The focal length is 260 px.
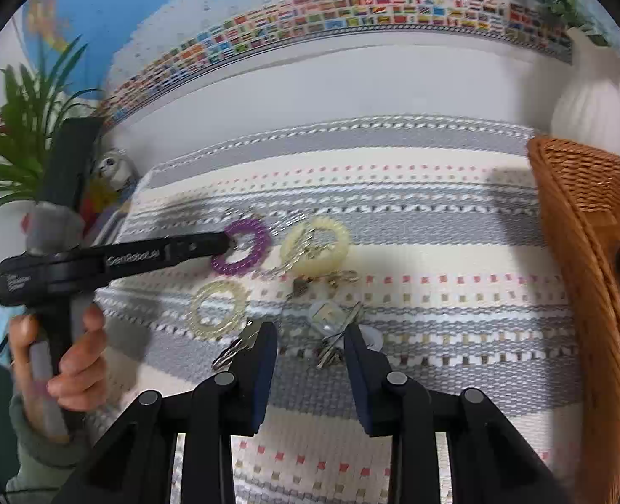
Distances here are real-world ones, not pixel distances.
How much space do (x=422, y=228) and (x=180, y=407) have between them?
19.1 centimetres

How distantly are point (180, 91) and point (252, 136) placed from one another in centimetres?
13.6

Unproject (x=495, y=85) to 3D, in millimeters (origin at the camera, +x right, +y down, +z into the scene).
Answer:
(219, -202, 200)

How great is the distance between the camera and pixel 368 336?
0.15 meters

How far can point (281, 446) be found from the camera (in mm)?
121

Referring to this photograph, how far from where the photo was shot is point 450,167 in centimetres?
21.6

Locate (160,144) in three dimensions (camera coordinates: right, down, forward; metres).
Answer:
(-0.262, -0.191, 0.372)

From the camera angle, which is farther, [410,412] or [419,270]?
[419,270]

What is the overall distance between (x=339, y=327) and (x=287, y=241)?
0.09m

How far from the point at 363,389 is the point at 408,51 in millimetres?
312

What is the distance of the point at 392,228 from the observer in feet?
0.64

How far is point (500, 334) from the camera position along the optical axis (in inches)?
4.85

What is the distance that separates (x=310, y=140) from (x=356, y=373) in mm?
268

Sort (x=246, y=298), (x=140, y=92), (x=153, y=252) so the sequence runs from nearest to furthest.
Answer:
1. (x=153, y=252)
2. (x=246, y=298)
3. (x=140, y=92)

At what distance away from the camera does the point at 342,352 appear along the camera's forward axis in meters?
0.15

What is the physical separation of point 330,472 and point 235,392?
0.312 ft

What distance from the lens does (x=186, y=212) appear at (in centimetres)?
28.6

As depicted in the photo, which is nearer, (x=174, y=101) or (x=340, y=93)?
(x=340, y=93)

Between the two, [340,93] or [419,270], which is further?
[340,93]

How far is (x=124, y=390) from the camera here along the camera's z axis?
0.546 feet

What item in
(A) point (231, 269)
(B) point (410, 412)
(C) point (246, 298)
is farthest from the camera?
(A) point (231, 269)

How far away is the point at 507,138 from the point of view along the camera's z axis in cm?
21.6

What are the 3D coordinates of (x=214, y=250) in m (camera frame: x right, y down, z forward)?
(-0.076, -0.002, 0.197)
